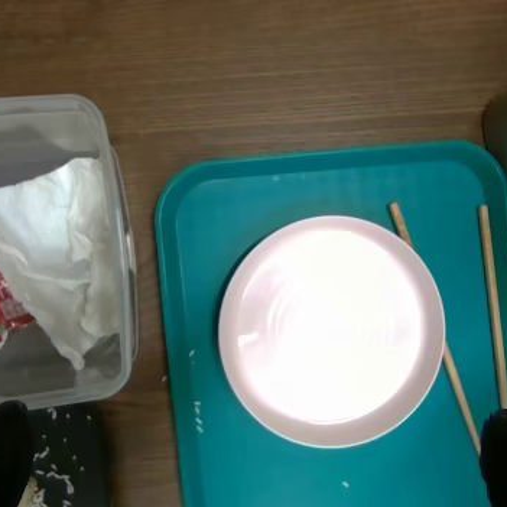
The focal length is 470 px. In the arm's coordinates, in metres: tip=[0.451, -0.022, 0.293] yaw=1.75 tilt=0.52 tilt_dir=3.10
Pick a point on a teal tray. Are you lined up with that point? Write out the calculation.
Teal tray: pixel (256, 477)
Spot straight below the gripper: (213, 319)
Gap right in the image ≈ 0.037 m
Gap up in the image ≈ -0.131 m
Image right, in the arm's axes = (cos(yaw), sin(yaw)) = (cos(1.75), sin(1.75)) = (-0.178, 0.984)
Image up, in the arm's axes = (-sin(yaw), cos(yaw)) = (-0.984, -0.178)
Move = gap right × image right + gap up × image up = 0.037 × (-0.178, 0.984) + (-0.131) × (-0.984, -0.178) = (0.122, 0.060) m
New position = tip + move = (0.451, -0.022) + (0.122, 0.060) = (0.573, 0.038) m
Distance to move = √(0.122² + 0.060²) = 0.136 m
Lined up (within 0.02 m)? 0.136 ≥ 0.02, so no
